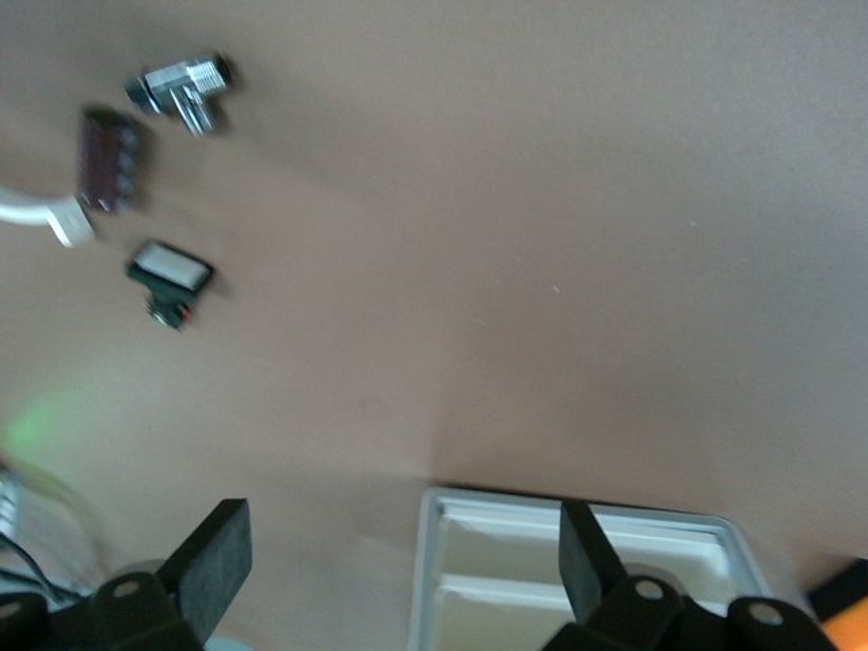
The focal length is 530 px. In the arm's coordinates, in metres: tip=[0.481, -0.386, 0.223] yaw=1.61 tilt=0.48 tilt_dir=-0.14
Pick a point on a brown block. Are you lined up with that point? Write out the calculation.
Brown block: at (109, 160)
Going straight down, the gripper lands at: (453, 243)
Gap right in the image ≈ -0.215 m
Gap up in the image ≈ 0.060 m
Image right, in the arm's axes = (cos(yaw), sin(yaw)) = (cos(1.61), sin(1.61)) = (-0.039, 0.999)
Image up, in the arm's axes = (-sin(yaw), cos(yaw)) = (-0.999, -0.039)
Move = gap right · image right + gap up · image up = -0.215 · (-0.039, 0.999) + 0.060 · (-0.999, -0.039) = (-0.052, -0.217) m
New position = tip + move = (0.481, -0.386) + (-0.052, -0.217) = (0.429, -0.603) m
Length of the move = √((-0.052)² + (-0.217)²) = 0.223 m
Lined up (within 0.02 m)? 0.223 ≥ 0.02, so no
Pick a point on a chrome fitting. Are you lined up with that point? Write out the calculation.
Chrome fitting: at (185, 87)
Going straight down, the gripper lands at: (453, 243)
Gap right in the image ≈ -0.154 m
Gap up in the image ≈ 0.101 m
Image right, in the arm's axes = (cos(yaw), sin(yaw)) = (cos(1.61), sin(1.61)) = (-0.039, 0.999)
Image up, in the arm's axes = (-sin(yaw), cos(yaw)) = (-0.999, -0.039)
Move = gap right · image right + gap up · image up = -0.154 · (-0.039, 0.999) + 0.101 · (-0.999, -0.039) = (-0.095, -0.158) m
New position = tip + move = (0.481, -0.386) + (-0.095, -0.158) = (0.386, -0.544) m
Length of the move = √((-0.095)² + (-0.158)²) = 0.184 m
Lined up (within 0.02 m)? 0.184 ≥ 0.02, so no
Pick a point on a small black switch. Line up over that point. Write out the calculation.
Small black switch: at (170, 277)
Going straight down, the gripper lands at: (453, 243)
Gap right in the image ≈ -0.196 m
Gap up in the image ≈ -0.019 m
Image right, in the arm's axes = (cos(yaw), sin(yaw)) = (cos(1.61), sin(1.61)) = (-0.039, 0.999)
Image up, in the arm's axes = (-sin(yaw), cos(yaw)) = (-0.999, -0.039)
Move = gap right · image right + gap up · image up = -0.196 · (-0.039, 0.999) + (-0.019) · (-0.999, -0.039) = (0.027, -0.195) m
New position = tip + move = (0.481, -0.386) + (0.027, -0.195) = (0.508, -0.581) m
Length of the move = √(0.027² + (-0.195)²) = 0.197 m
Lined up before moving (within 0.02 m)? 0.197 ≥ 0.02, so no
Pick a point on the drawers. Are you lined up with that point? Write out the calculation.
Drawers: at (505, 552)
Going straight down, the gripper lands at: (453, 243)
Gap right in the image ≈ 0.051 m
Gap up in the image ≈ -0.306 m
Image right, in the arm's axes = (cos(yaw), sin(yaw)) = (cos(1.61), sin(1.61)) = (-0.039, 0.999)
Image up, in the arm's axes = (-sin(yaw), cos(yaw)) = (-0.999, -0.039)
Move = gap right · image right + gap up · image up = 0.051 · (-0.039, 0.999) + (-0.306) · (-0.999, -0.039) = (0.304, 0.063) m
New position = tip + move = (0.481, -0.386) + (0.304, 0.063) = (0.785, -0.323) m
Length of the move = √(0.304² + 0.063²) = 0.310 m
Lined up (within 0.02 m)? 0.310 ≥ 0.02, so no
